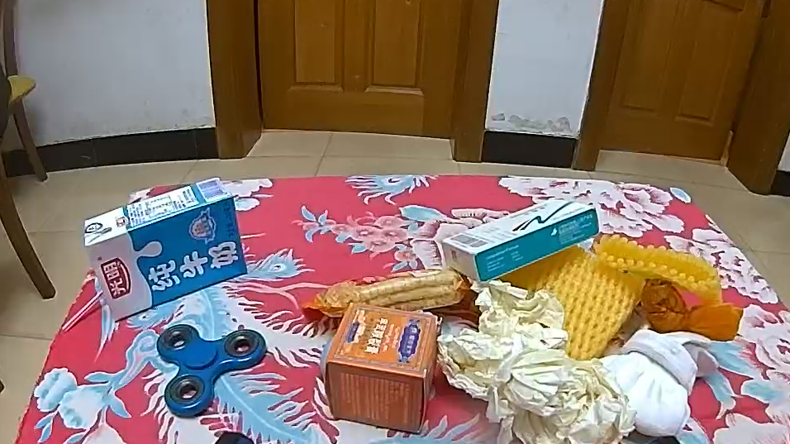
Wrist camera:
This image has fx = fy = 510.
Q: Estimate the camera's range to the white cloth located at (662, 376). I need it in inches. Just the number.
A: 10.2
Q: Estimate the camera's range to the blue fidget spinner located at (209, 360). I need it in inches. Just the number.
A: 10.6
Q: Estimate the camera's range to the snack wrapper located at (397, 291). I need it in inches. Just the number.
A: 11.7
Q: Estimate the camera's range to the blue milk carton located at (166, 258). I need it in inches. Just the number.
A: 11.9
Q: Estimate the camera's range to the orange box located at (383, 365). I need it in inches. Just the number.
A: 9.1
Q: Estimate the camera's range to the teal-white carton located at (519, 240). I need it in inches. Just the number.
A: 11.6
